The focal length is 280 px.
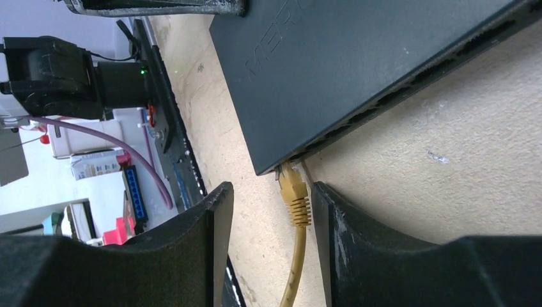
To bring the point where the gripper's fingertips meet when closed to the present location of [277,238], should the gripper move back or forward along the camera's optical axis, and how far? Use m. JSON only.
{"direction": "forward", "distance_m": 0.052}

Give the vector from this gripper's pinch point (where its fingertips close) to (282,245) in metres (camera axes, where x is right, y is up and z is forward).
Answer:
(0.006, -0.037, 0.048)

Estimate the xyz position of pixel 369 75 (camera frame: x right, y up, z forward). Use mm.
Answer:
(29, 26, 87)

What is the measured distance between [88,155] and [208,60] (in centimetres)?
60.2

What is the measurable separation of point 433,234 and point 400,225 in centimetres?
1.4

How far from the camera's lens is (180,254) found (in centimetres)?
6.2

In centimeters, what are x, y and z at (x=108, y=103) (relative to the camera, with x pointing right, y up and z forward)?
(-21.9, 7.1, 36.0)

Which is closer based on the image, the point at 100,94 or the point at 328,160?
the point at 328,160

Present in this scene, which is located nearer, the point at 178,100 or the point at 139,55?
the point at 178,100

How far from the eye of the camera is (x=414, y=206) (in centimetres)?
10.9

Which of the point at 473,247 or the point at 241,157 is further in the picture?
the point at 241,157

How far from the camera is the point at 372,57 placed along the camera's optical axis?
85 mm

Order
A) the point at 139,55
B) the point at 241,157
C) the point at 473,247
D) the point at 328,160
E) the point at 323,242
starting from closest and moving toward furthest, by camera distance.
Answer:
the point at 473,247, the point at 323,242, the point at 328,160, the point at 241,157, the point at 139,55

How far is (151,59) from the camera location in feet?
1.246

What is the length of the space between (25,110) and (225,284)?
0.973ft

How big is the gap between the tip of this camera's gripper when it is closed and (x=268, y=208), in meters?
0.057

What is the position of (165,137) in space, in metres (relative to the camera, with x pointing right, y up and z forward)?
(-0.146, 0.026, 0.365)

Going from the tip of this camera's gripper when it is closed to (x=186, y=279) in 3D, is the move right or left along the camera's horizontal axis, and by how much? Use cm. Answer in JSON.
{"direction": "left", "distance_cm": 1.9}

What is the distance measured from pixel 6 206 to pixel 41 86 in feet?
8.182

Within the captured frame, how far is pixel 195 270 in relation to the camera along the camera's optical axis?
0.073 m

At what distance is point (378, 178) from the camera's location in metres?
0.120

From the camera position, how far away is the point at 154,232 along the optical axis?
0.081 m

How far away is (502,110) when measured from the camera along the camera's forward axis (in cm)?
8.1

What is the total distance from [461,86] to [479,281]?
0.248 feet

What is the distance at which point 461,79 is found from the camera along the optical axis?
0.088 m

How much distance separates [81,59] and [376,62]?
37.6cm

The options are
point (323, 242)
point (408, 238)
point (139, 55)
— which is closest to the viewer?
point (408, 238)
